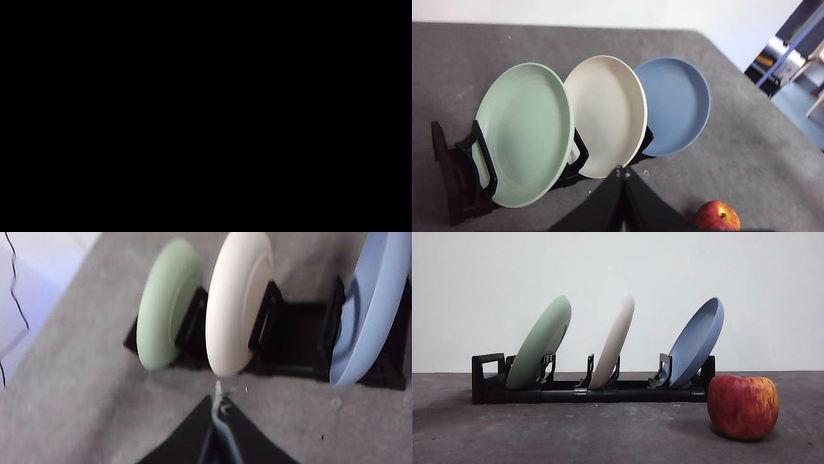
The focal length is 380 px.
left or right of the jaws: the green plate located at (167,303) left
Please estimate how far the green plate located at (167,303) lies ahead of the gripper tips along its pointing axis. ~358 mm
